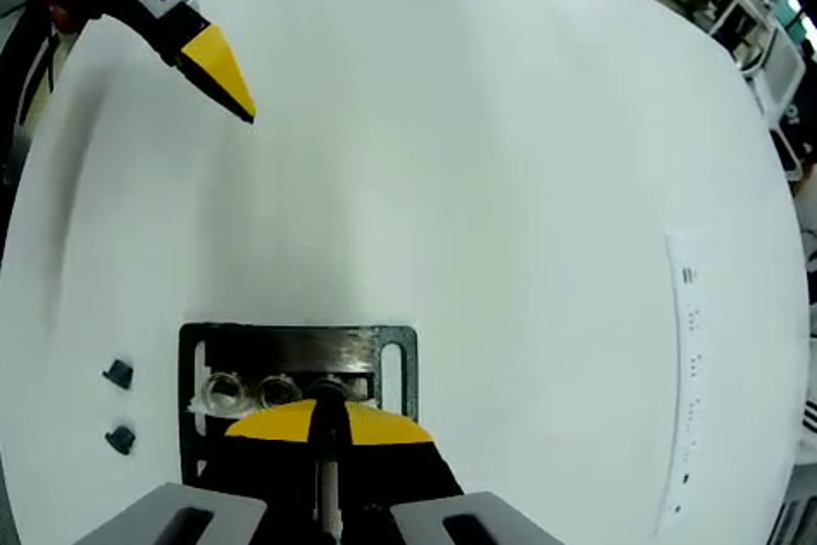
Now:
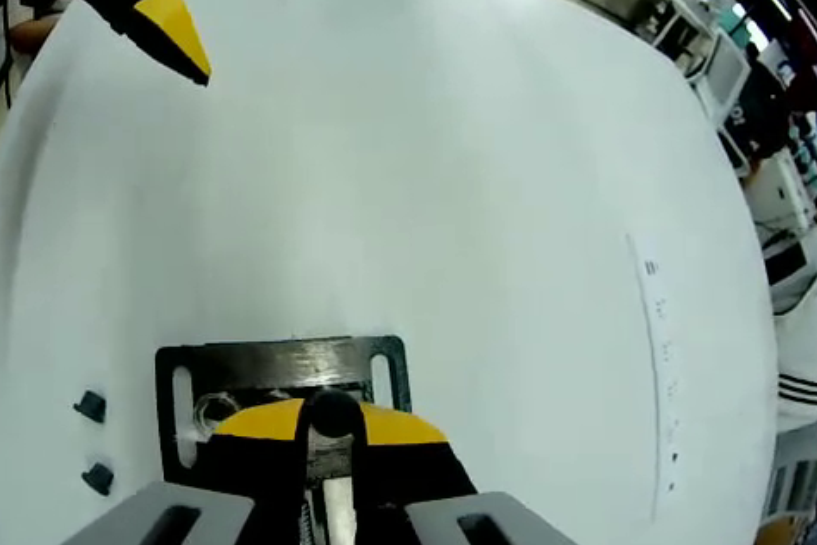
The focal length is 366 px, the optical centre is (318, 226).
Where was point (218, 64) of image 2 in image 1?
[253, 51]
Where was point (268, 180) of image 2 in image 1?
[296, 168]
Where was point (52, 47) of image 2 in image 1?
[94, 32]
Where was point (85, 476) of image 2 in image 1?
[108, 437]
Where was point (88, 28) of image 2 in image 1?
hidden
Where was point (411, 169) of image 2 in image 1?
[440, 160]
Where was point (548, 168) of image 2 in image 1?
[587, 163]
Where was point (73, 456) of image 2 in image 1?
[99, 418]
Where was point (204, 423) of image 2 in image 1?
[214, 397]
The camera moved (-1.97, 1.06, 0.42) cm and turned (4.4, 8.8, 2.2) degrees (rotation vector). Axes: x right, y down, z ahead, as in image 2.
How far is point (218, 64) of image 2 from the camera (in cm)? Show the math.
Same point in image 1: (253, 51)
Lens distortion: too large to triangulate
Depth ≈ 26.9 cm
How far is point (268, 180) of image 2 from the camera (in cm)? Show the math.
Same point in image 1: (296, 168)
Lens distortion: small
Without the rotation = (296, 168) rotated by (-4.4, -8.8, -2.2) degrees = (237, 198)
Disparity in x = 237 - 268 = -31 px
Pixels from centre = 237 - 318 = -81 px
Depth = (focal length · move right - pixels from centre · move ahead) / disparity = (366 · (-1.97) - (-81) · 0.42) / (-31) = (-721.02 - (-34.02)) / (-31) = -687 / (-31) = 22.2 cm
